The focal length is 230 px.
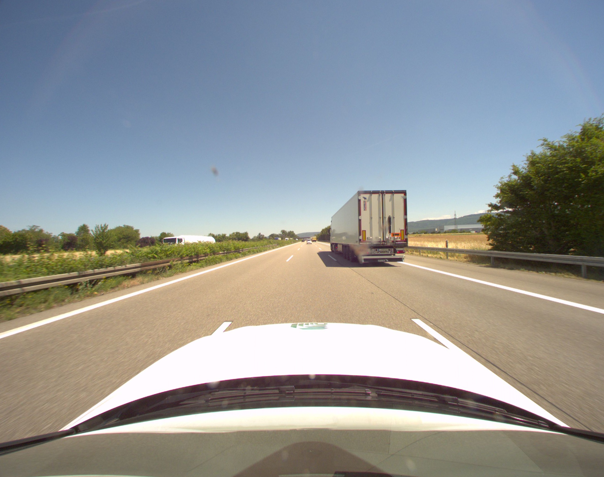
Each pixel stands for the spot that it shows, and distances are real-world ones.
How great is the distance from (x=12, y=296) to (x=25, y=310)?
46.5 inches

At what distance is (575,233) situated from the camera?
10803 millimetres

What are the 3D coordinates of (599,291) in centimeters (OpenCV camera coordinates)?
(776, 143, 598)

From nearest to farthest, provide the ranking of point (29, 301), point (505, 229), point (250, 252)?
point (29, 301) < point (505, 229) < point (250, 252)

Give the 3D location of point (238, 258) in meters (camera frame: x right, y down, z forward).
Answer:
(-5.83, 1.79, 19.50)

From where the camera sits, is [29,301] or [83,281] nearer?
[29,301]

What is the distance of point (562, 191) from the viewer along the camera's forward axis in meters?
10.2

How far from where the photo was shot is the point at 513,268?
1033 cm

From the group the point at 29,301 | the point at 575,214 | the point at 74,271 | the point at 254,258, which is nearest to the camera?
the point at 29,301

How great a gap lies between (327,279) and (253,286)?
9.03 ft

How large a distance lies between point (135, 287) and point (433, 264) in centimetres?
1395

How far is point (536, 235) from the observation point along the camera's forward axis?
1164cm

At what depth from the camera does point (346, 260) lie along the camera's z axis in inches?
641

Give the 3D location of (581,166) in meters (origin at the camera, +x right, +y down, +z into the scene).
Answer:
(11.45, -2.90, 9.41)

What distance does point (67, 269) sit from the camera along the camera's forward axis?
638 centimetres

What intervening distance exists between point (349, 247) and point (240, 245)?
11106 millimetres

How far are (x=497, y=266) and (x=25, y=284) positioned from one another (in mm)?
17265

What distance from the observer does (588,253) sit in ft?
31.7

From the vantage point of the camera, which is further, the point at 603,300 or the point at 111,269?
the point at 111,269

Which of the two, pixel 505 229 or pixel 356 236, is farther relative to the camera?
pixel 505 229

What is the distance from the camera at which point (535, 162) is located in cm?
1218

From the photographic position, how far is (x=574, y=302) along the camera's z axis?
5.19m

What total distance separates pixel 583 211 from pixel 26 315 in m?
18.9
